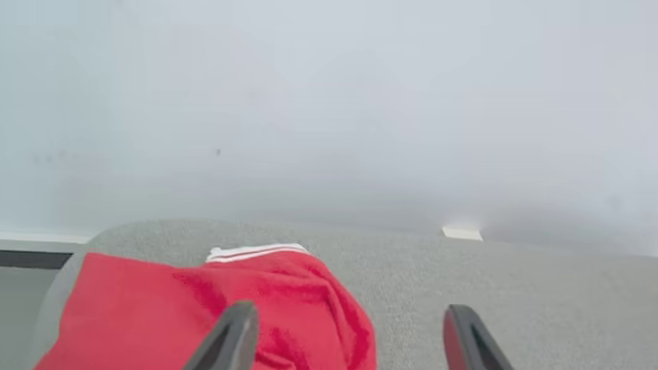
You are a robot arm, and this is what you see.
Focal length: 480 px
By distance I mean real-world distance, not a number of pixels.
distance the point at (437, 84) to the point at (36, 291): 63 cm
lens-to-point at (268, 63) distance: 56 cm
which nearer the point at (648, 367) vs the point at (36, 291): the point at (648, 367)
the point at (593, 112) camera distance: 64 cm
